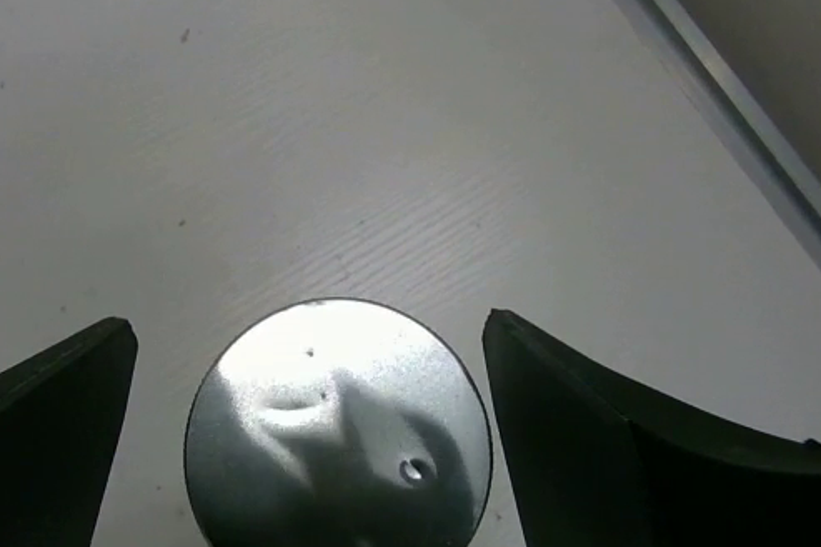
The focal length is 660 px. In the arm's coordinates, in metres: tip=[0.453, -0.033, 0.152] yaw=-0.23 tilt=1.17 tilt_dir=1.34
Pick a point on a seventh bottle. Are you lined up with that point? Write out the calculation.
Seventh bottle: at (337, 456)
Going straight down, the gripper lands at: (307, 329)
Gap right in the picture ≈ 0.006 m
Gap up in the picture ≈ -0.027 m
Picture right, in the arm's axes = (cos(yaw), sin(yaw)) = (cos(-0.23), sin(-0.23)) = (0.974, -0.228)
Picture up, in the arm's axes = (-sin(yaw), cos(yaw)) = (0.228, 0.974)
Move = gap right × picture right + gap up × picture up = 0.006 × (0.974, -0.228) + (-0.027) × (0.228, 0.974) = (0.000, -0.028) m
New position = tip + move = (0.453, -0.033) + (0.000, -0.028) = (0.453, -0.061) m
Distance to move = √(0.000² + (-0.028)²) = 0.028 m
Lined up (within 0.02 m)? 0.028 ≥ 0.02, so no
